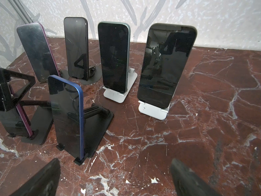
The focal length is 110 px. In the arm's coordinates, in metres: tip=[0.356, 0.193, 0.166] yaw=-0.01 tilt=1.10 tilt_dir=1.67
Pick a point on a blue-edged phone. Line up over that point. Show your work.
Blue-edged phone: at (67, 116)
Spot straight below the gripper: (130, 177)
Offset right in the image ≈ -0.091 m
Offset up in the image ≈ 0.072 m
Image right, in the arm's axes = (cos(yaw), sin(yaw)) = (cos(-0.01), sin(-0.01)) = (1.000, -0.010)
Image up, in the arm's axes = (-sin(yaw), cos(yaw)) = (0.010, 1.000)
Move = offset right × image right + offset up × image up = -0.091 × (1.000, -0.010) + 0.072 × (0.010, 1.000) = (-0.090, 0.073) m
New position = tip + move = (0.356, 0.193) + (-0.090, 0.073) = (0.266, 0.266) m
Length of the move = √((-0.090)² + 0.073²) = 0.116 m
Lined up to begin with (within 0.02 m)? 0.116 ≥ 0.02, so no
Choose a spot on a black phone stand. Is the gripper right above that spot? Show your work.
Black phone stand: at (40, 123)
Spot straight below the gripper: (130, 177)
Offset right in the image ≈ -0.244 m
Offset up in the image ≈ 0.118 m
Image right, in the arm's axes = (cos(yaw), sin(yaw)) = (cos(-0.01), sin(-0.01)) = (1.000, -0.010)
Image up, in the arm's axes = (-sin(yaw), cos(yaw)) = (0.010, 1.000)
Move = offset right × image right + offset up × image up = -0.244 × (1.000, -0.010) + 0.118 × (0.010, 1.000) = (-0.243, 0.120) m
New position = tip + move = (0.356, 0.193) + (-0.243, 0.120) = (0.113, 0.313) m
Length of the move = √((-0.243)² + 0.120²) = 0.271 m
Lined up (within 0.02 m)? 0.271 ≥ 0.02, so no
